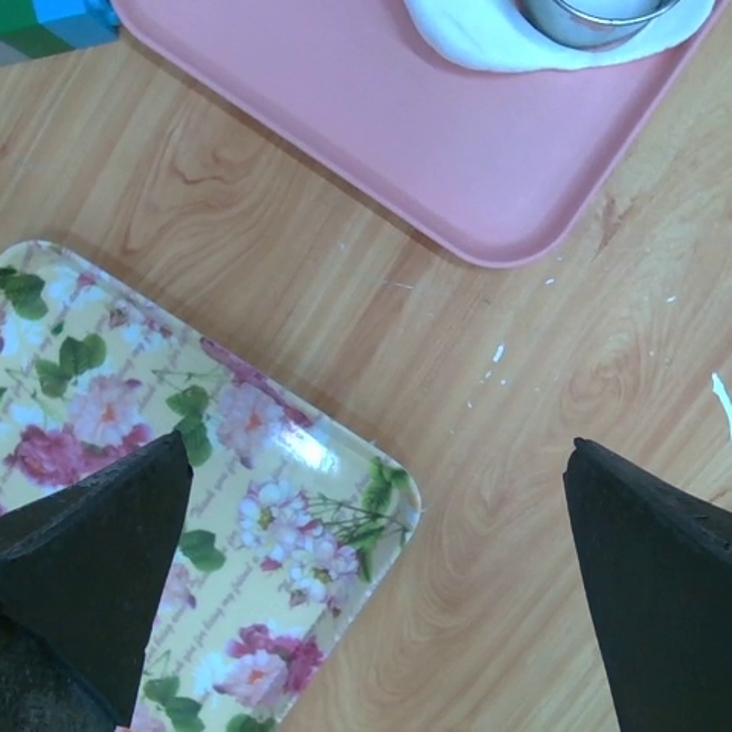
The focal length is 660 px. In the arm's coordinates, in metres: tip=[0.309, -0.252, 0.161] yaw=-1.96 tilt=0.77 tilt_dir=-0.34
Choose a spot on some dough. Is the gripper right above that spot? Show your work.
Dough: pixel (476, 31)
Going straight down, the gripper lands at: (393, 371)
Offset right in the picture ≈ 0.031 m
Offset up in the picture ≈ 0.137 m
Picture right, in the arm's axes = (cos(yaw), sin(yaw)) = (cos(-1.96), sin(-1.96)) = (-0.379, -0.925)
Picture up, in the arm's axes = (-sin(yaw), cos(yaw)) = (0.925, -0.379)
Move = offset right · picture right + offset up · picture up = 0.031 · (-0.379, -0.925) + 0.137 · (0.925, -0.379) = (0.115, -0.081) m
New position = tip + move = (0.309, -0.252) + (0.115, -0.081) = (0.424, -0.333) m
Length of the move = √(0.115² + (-0.081)²) = 0.141 m
Lined up (within 0.02 m)? 0.141 ≥ 0.02, so no
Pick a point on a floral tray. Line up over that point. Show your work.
Floral tray: pixel (77, 372)
Going straight down, the gripper lands at: (393, 371)
Offset right in the picture ≈ -0.141 m
Offset up in the picture ≈ -0.002 m
Picture right, in the arm's axes = (cos(yaw), sin(yaw)) = (cos(-1.96), sin(-1.96)) = (-0.379, -0.925)
Picture up, in the arm's axes = (-sin(yaw), cos(yaw)) = (0.925, -0.379)
Move = offset right · picture right + offset up · picture up = -0.141 · (-0.379, -0.925) + (-0.002) · (0.925, -0.379) = (0.052, 0.131) m
New position = tip + move = (0.309, -0.252) + (0.052, 0.131) = (0.361, -0.121) m
Length of the move = √(0.052² + 0.131²) = 0.141 m
Lined up to begin with (within 0.02 m)? 0.141 ≥ 0.02, so no
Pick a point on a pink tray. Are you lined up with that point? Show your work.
Pink tray: pixel (481, 151)
Going straight down, the gripper lands at: (393, 371)
Offset right in the picture ≈ 0.037 m
Offset up in the picture ≈ 0.095 m
Picture right, in the arm's axes = (cos(yaw), sin(yaw)) = (cos(-1.96), sin(-1.96)) = (-0.379, -0.925)
Picture up, in the arm's axes = (-sin(yaw), cos(yaw)) = (0.925, -0.379)
Move = offset right · picture right + offset up · picture up = 0.037 · (-0.379, -0.925) + 0.095 · (0.925, -0.379) = (0.074, -0.070) m
New position = tip + move = (0.309, -0.252) + (0.074, -0.070) = (0.383, -0.322) m
Length of the move = √(0.074² + (-0.070)²) = 0.102 m
Lined up (within 0.02 m)? 0.102 ≥ 0.02, so no
